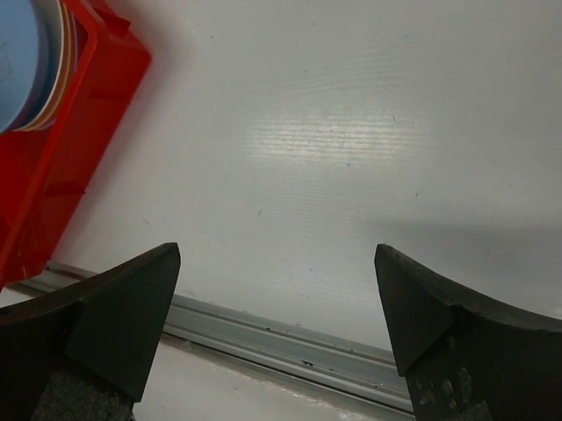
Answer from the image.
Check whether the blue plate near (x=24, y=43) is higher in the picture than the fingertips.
yes
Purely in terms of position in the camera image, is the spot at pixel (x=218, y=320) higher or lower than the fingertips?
lower
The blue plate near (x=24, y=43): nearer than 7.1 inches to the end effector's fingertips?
no
